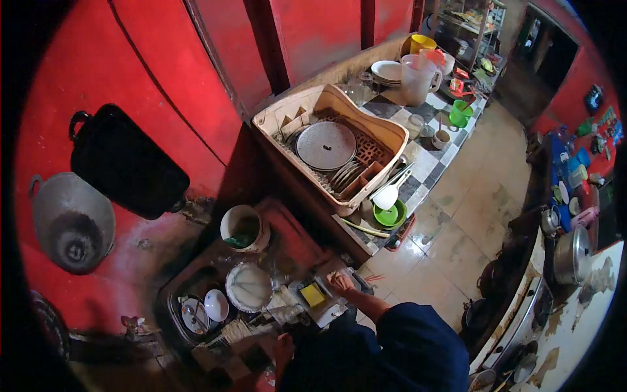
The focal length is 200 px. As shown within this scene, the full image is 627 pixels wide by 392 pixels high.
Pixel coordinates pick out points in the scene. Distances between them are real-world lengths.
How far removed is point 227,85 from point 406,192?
2.363 ft

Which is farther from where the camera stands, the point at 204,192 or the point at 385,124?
the point at 204,192

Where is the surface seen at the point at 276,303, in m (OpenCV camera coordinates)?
(-0.191, 0.476, 0.729)

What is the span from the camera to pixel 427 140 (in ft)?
2.402

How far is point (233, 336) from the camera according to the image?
0.653 m

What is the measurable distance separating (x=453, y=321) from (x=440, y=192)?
1040 millimetres

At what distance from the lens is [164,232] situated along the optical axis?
657mm

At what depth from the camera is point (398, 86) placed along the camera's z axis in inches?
31.30

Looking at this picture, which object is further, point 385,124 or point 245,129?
point 245,129

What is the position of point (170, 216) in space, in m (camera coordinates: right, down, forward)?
(-0.625, 0.112, 0.652)

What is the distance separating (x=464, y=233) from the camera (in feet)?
4.539

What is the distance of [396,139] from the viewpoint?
628 mm

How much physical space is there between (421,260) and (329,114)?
1.212 metres

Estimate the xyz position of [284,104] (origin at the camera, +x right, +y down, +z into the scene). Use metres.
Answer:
(-0.137, -0.313, 0.689)

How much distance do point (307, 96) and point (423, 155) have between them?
50.6 centimetres

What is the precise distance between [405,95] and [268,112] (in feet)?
2.008

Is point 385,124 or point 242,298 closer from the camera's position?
point 385,124

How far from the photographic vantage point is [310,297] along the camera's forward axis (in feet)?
2.289

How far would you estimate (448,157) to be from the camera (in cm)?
69.6

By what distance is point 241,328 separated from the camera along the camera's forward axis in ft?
2.215

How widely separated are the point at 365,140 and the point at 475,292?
1.500m
